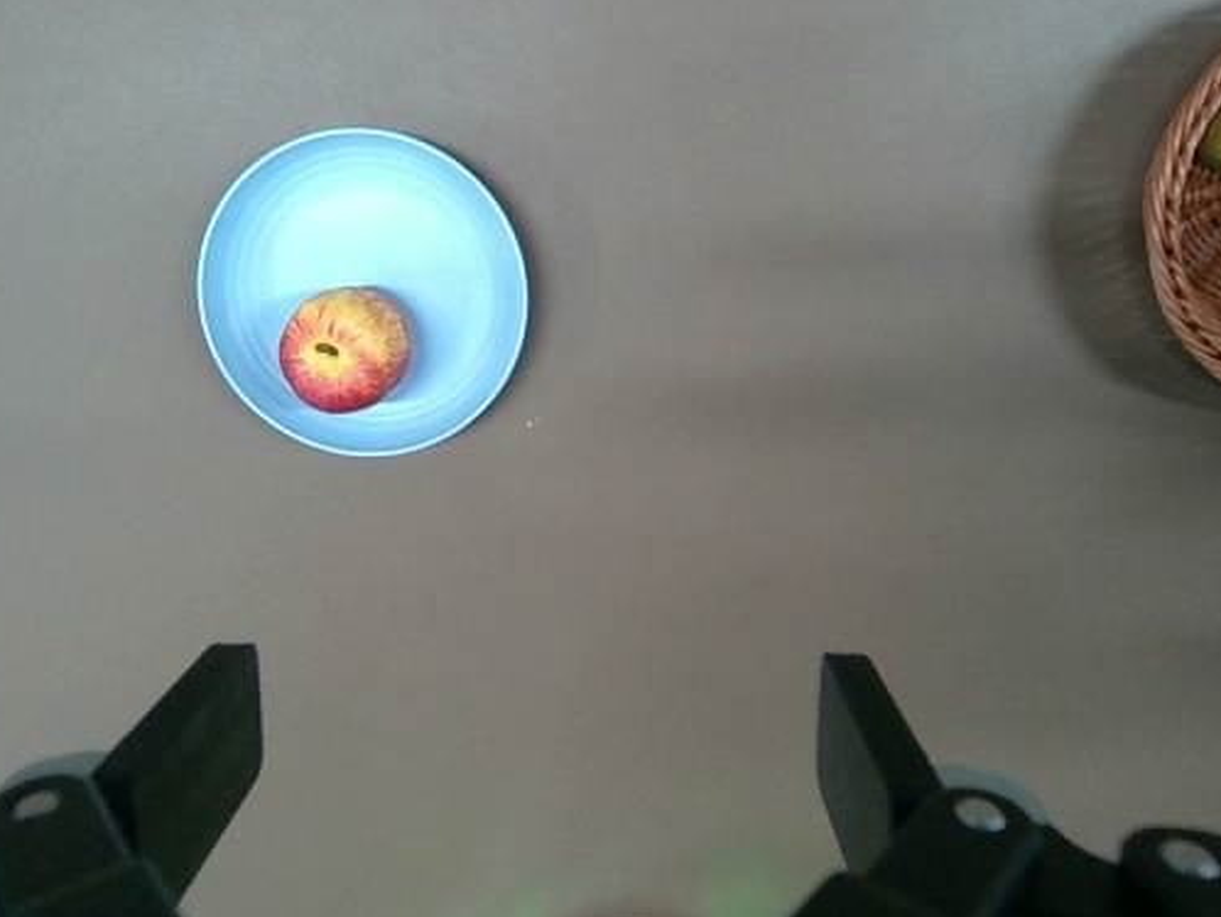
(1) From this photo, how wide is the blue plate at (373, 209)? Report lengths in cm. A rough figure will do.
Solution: 20cm wide.
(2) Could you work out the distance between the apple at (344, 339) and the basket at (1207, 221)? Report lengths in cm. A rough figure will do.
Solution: Roughly 52cm in a straight line.
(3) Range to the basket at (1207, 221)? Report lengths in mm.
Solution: Close to 575mm.
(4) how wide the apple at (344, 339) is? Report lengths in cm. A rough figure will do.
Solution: Close to 7cm.
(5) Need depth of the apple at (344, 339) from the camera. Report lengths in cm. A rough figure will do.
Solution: The depth is 54cm.
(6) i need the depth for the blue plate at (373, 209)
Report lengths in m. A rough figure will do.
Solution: Estimated at 0.58m.
